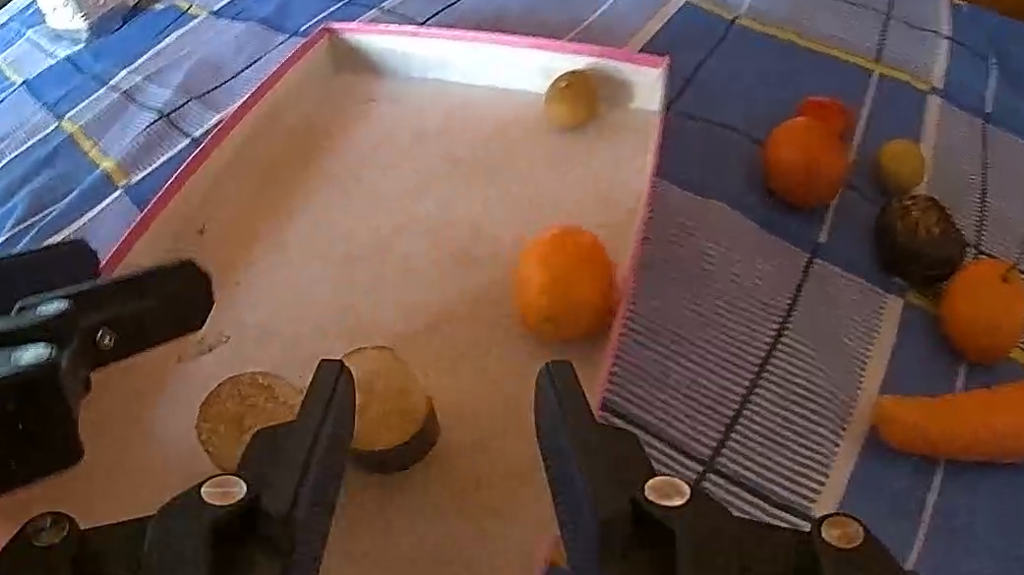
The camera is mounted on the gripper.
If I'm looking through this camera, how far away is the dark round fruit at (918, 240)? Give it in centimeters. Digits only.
18.3

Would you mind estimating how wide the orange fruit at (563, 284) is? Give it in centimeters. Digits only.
3.2

